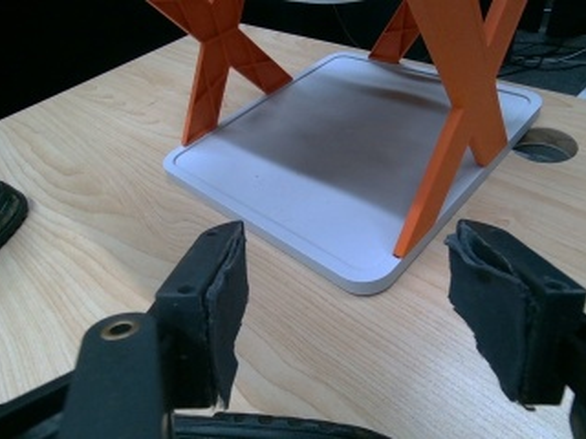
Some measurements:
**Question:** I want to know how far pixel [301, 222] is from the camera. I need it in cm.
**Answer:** 27.7 centimetres

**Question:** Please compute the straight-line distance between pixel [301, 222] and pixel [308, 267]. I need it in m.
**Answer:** 0.034 metres

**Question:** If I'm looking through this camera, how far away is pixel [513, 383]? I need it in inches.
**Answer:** 2.9 inches

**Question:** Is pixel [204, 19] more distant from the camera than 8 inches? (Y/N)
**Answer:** Y

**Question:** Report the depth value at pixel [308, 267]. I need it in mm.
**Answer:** 261 millimetres

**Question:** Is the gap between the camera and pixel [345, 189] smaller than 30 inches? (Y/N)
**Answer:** Y

